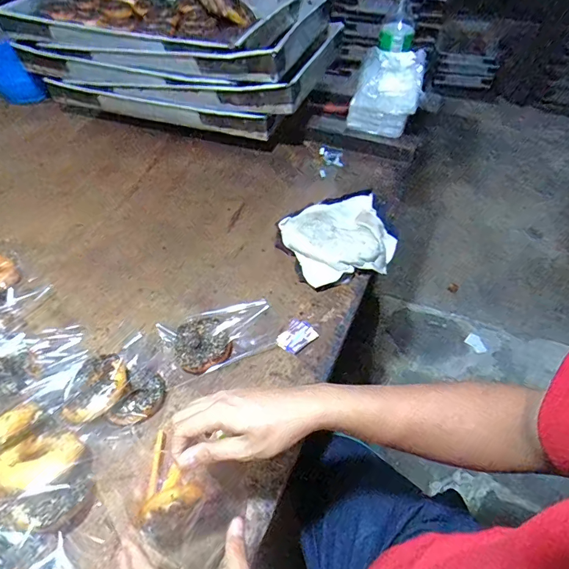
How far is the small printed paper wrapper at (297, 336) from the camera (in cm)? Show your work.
Opposite edges: (283, 350), (309, 323)
Actual size ≈ 6.0 cm
Apparent size = √((309 − 283)² + (350 − 323)²) = 37 px
Focal length ≈ 400 px
Depth = focal length × actual size ÷ apparent size = 400 × 6.0 ÷ 37 = 64.9 cm
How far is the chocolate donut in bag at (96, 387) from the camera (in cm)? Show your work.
Opposite edges: (123, 358), (74, 425)
Actual size ≈ 11.2 cm
Apparent size = √((123 − 74)² + (425 − 358)²) = 83 px
Depth = focal length × actual size ÷ apparent size = 400 × 11.2 ÷ 83 = 54.0 cm
